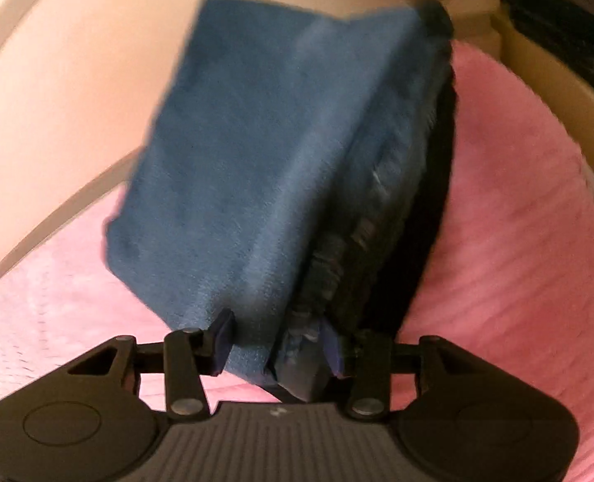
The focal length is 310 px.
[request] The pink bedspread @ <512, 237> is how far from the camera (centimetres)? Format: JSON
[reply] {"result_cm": 22.4}
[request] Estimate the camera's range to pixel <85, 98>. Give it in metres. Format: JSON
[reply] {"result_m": 0.299}
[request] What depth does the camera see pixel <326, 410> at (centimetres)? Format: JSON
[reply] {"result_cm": 6.2}
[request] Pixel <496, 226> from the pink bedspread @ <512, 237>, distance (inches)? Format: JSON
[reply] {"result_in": 0.7}
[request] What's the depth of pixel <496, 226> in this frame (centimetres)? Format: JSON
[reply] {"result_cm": 23.3}
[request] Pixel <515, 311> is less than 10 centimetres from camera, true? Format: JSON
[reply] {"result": false}
